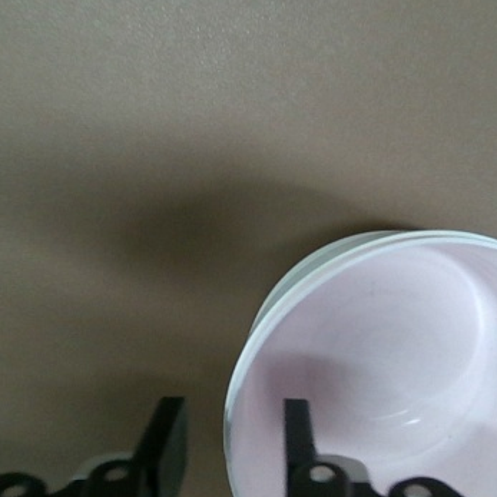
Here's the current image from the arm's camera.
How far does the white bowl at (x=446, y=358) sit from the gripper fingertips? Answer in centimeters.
8.1 cm
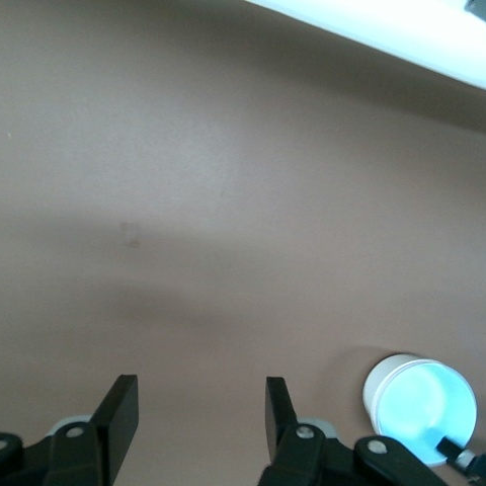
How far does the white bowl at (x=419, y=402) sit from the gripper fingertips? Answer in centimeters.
44.9 cm
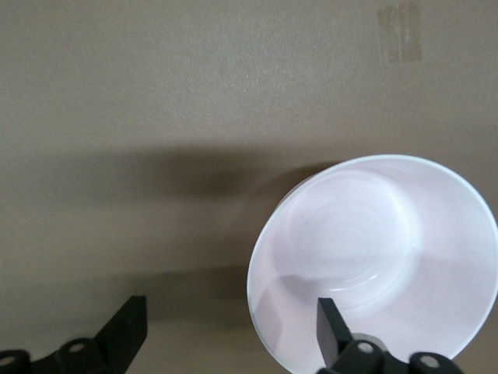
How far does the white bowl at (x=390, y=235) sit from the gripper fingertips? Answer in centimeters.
10.0 cm
